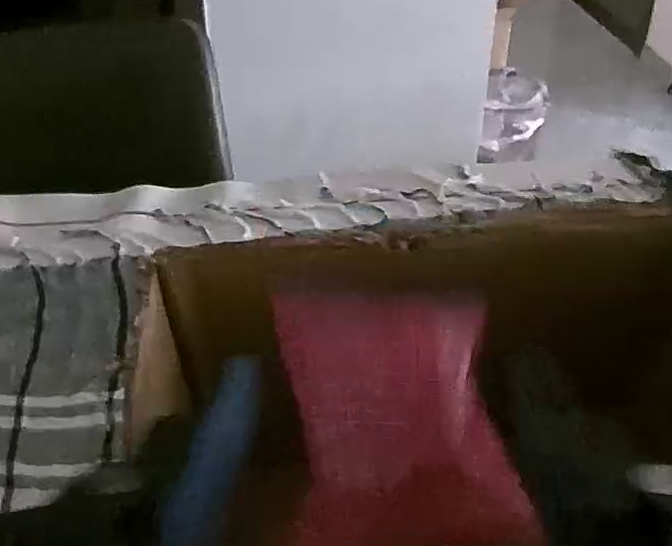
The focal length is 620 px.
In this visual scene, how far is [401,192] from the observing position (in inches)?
18.54

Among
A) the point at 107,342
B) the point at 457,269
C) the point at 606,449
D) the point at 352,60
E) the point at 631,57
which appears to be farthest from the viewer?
the point at 631,57

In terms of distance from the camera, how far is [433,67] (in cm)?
125.7

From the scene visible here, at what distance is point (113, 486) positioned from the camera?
82 millimetres

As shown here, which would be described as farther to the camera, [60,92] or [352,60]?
[352,60]

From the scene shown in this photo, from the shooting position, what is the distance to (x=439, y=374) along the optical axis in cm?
11.5

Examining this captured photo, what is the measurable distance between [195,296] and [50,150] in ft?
1.222

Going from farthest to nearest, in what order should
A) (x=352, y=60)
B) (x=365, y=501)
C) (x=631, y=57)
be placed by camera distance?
(x=631, y=57) > (x=352, y=60) > (x=365, y=501)

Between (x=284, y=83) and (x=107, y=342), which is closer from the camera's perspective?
(x=107, y=342)

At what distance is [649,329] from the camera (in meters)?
0.259

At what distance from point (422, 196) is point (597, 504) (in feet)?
1.339

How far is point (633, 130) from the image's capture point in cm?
191.2

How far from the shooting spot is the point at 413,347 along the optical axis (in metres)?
0.118

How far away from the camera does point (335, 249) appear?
0.678 ft

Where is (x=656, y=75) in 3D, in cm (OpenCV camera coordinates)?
(131.8, -79.2, 220.8)

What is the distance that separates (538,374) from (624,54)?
2757mm

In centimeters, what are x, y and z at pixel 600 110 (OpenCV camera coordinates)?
(93.8, -56.8, 200.2)

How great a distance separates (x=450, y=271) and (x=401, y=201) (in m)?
0.253

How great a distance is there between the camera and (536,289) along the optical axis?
0.229m

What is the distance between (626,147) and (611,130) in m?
0.105

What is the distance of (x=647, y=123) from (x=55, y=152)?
2020mm

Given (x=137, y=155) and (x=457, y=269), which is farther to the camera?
(x=137, y=155)

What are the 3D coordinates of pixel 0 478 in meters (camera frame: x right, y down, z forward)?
(-0.187, 0.118, 0.295)
